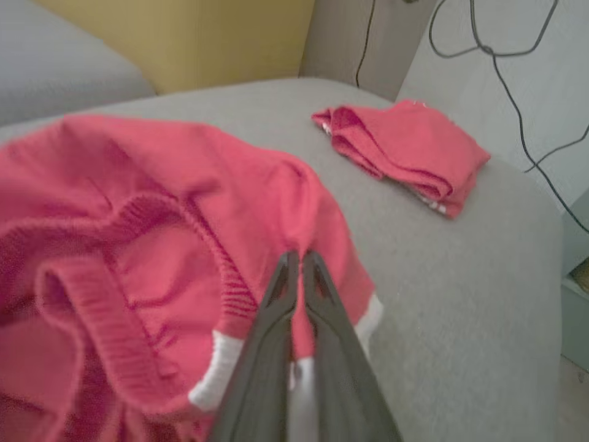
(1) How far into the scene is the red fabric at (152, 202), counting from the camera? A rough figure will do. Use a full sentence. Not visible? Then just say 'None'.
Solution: The camera sees the red fabric at (152, 202) at a depth of 12 cm.
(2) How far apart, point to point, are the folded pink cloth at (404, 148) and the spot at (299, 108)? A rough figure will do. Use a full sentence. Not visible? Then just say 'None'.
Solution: As the crow flies, the folded pink cloth at (404, 148) to the spot at (299, 108) is 16 cm.
